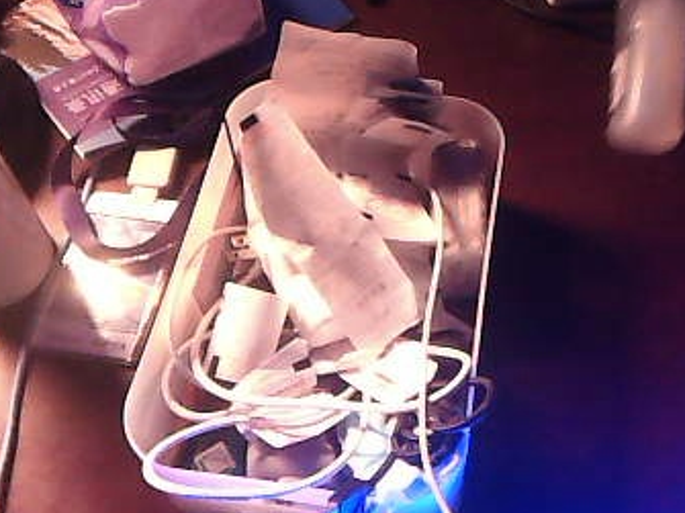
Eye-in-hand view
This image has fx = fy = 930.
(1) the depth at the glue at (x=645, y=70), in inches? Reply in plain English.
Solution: That's 18.8 inches.
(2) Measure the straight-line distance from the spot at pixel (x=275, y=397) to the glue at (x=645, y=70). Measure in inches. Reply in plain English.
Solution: It's about 10.0 inches.
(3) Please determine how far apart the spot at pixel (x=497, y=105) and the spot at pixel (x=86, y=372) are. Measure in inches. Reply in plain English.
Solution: It's about 11.8 inches.
